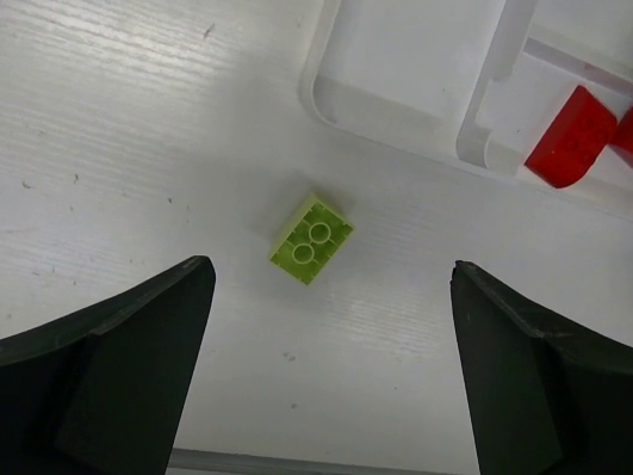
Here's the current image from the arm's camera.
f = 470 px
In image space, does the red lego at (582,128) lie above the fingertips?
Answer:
Yes.
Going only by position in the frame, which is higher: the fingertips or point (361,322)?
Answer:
The fingertips.
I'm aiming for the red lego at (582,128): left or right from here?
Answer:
Right.
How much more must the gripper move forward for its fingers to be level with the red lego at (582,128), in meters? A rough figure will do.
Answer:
0.15 meters.
